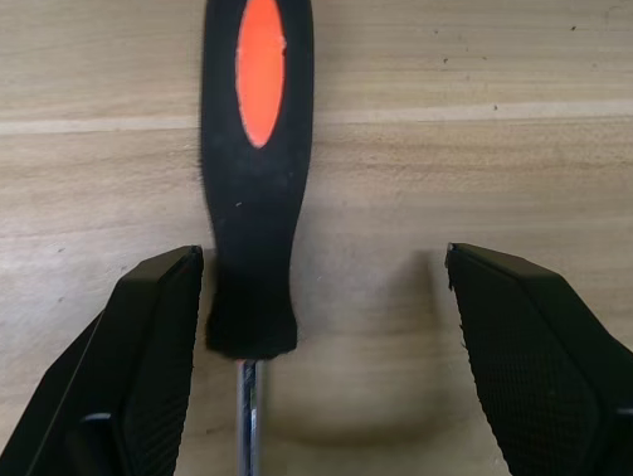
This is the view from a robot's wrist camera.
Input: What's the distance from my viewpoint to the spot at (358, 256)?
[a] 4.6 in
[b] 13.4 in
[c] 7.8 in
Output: [a]
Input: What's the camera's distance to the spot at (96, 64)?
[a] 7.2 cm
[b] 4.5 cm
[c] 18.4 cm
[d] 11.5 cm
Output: [d]
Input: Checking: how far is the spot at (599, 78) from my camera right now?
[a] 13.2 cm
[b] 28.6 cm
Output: [a]
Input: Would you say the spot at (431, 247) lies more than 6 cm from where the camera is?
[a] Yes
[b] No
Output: [a]
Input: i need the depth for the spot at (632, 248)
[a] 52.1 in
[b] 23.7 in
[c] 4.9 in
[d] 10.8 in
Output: [c]
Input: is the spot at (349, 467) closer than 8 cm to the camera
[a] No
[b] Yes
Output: [a]
